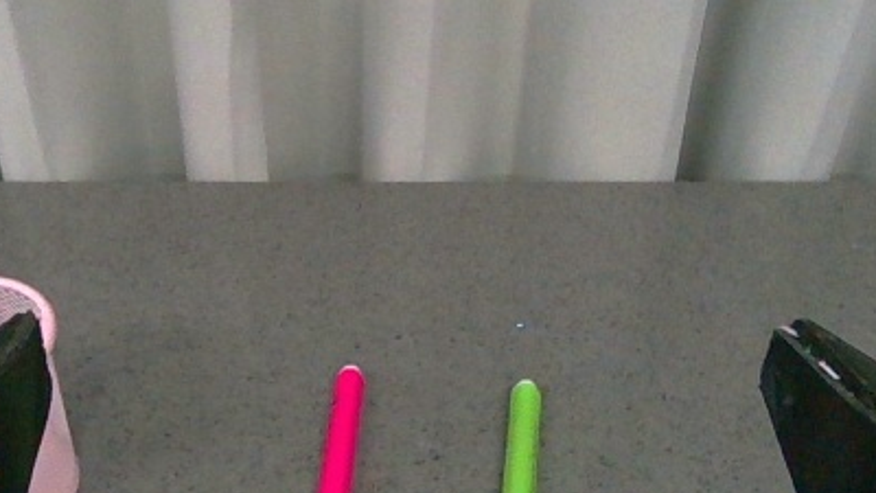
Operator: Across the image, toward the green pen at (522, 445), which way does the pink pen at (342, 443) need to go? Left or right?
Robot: Right.
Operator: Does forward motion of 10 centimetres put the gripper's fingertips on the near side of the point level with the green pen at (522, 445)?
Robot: Yes.
